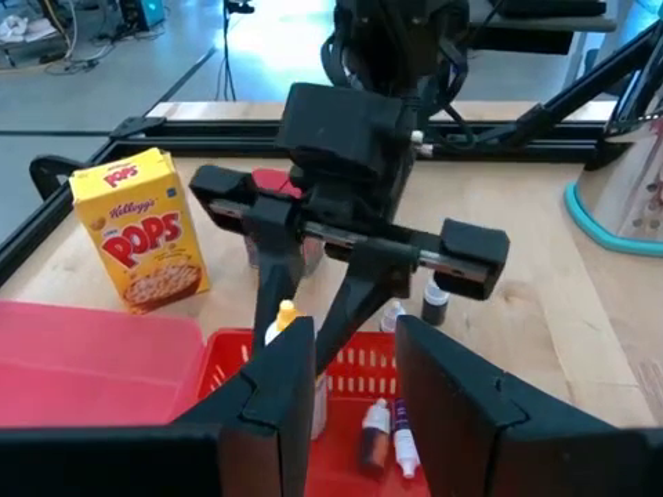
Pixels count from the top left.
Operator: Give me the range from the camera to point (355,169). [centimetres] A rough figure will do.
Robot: 22 centimetres
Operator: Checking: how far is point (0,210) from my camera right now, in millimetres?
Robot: 2012 millimetres
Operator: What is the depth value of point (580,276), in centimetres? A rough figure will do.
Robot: 39 centimetres
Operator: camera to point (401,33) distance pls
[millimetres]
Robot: 227 millimetres
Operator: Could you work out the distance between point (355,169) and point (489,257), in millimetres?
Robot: 77 millimetres
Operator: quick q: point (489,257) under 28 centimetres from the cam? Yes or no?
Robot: Yes
